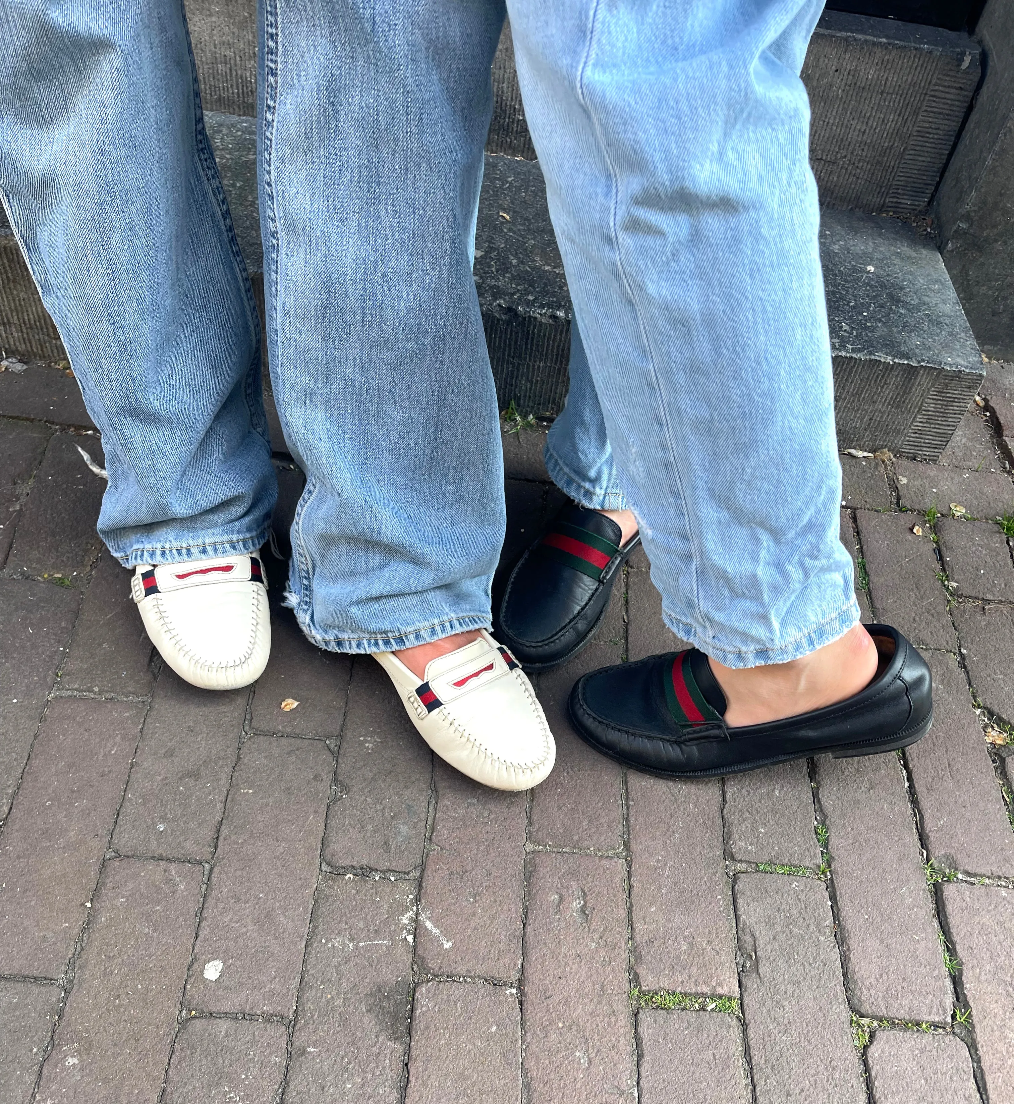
<question>Determine the physical width of the paving brick at pixel (262, 878).</question>
<answer>7.0 cm</answer>
<question>Could a parallel gripper set to 4 cm close around the white leather loafer at pixel (478, 713)?</question>
<answer>no</answer>
<question>6.3 cm wide hole, the black leather loafer at pixel (698, 734) pass or not</question>
<answer>no</answer>
